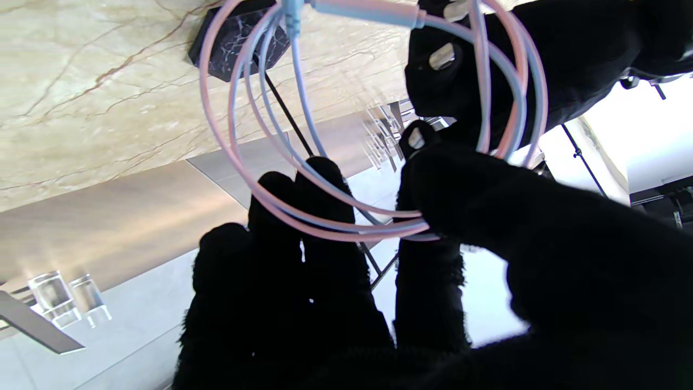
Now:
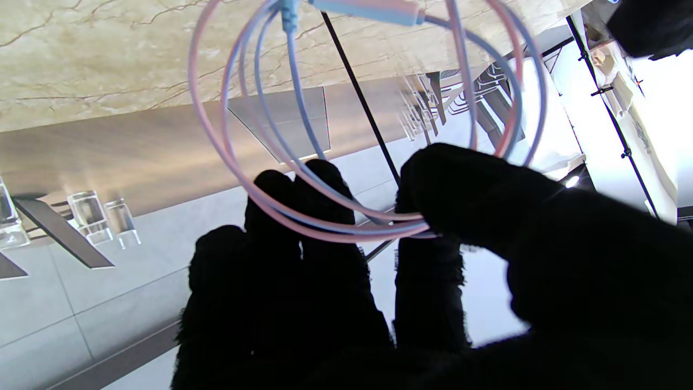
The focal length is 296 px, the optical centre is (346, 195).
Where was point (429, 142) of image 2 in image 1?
[395, 167]
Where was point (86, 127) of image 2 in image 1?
[44, 206]
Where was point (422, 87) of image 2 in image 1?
[383, 114]
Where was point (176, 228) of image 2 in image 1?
[148, 296]
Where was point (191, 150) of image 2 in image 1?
[158, 213]
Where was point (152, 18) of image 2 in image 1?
[107, 108]
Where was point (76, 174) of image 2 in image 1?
[37, 256]
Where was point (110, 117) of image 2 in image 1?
[69, 194]
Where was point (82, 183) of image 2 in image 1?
[44, 265]
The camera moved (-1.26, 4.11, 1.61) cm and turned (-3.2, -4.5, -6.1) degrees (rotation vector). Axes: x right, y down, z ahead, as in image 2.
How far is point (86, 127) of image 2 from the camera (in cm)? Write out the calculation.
Same point in image 1: (44, 206)
Lens distortion: small
Corrected for the turn = (44, 206) rotated by (3.2, 4.5, 6.1) degrees = (89, 161)
Shift in y = 161 - 127 = 34 px
Pixels from centre = 161 - 195 = -34 px
Depth = (focal length × move down - pixels from centre × move ahead) / shift = (296 × 4.11 - (-34) × 1.61) / 34 = (1216.56 - (-54.74)) / 34 = 1271.3 / 34 = 37.4 cm
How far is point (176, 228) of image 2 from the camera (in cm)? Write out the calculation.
Same point in image 1: (148, 296)
Lens distortion: small
Corrected for the turn = (148, 296) rotated by (3.2, 4.5, 6.1) degrees = (175, 255)
Shift in y = 255 - 228 = 27 px
Pixels from centre = 255 - 195 = 60 px
Depth = (focal length × move down - pixels from centre × move ahead) / shift = (296 × 4.11 - 60 × 1.61) / 27 = (1216.56 - 96.6) / 27 = 1119.96 / 27 = 41.5 cm
